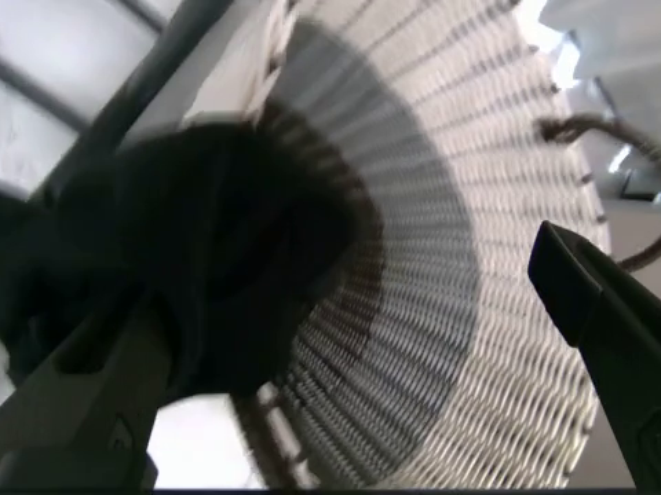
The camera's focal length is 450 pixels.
depth from camera for the spot at pixel (335, 95)
A: 834mm
B: 1544mm
C: 451mm
D: 2858mm
Answer:
C: 451mm
which is nearer, the spot at pixel (340, 153) or the spot at pixel (572, 54)
A: the spot at pixel (572, 54)
B: the spot at pixel (340, 153)
Answer:
B: the spot at pixel (340, 153)
Depth of the spot at pixel (510, 50) from the viewer?
A: 575mm
B: 313mm
Answer:
B: 313mm
Next: depth of the spot at pixel (609, 29) minus depth of the spot at pixel (511, 96).
A: 322mm
B: 684mm
Answer:
B: 684mm
